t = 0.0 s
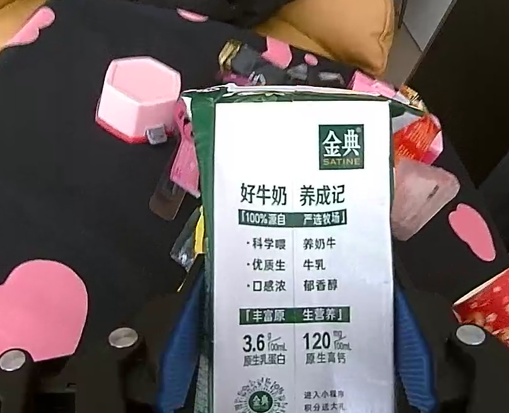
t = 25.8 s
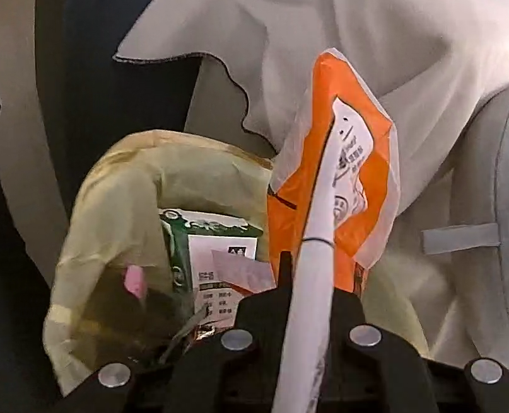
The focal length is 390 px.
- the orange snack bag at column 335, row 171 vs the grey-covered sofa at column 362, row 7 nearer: the orange snack bag
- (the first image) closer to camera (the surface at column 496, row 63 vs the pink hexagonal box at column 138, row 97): the pink hexagonal box at column 138, row 97
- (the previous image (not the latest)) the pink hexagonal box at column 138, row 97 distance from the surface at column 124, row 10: 203mm
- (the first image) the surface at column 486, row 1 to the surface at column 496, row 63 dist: 172mm
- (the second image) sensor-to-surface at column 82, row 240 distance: 202mm
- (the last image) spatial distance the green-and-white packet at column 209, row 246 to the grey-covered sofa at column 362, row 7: 194mm
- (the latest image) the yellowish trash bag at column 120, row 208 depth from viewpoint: 221mm
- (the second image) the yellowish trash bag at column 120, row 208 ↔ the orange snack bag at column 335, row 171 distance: 155mm
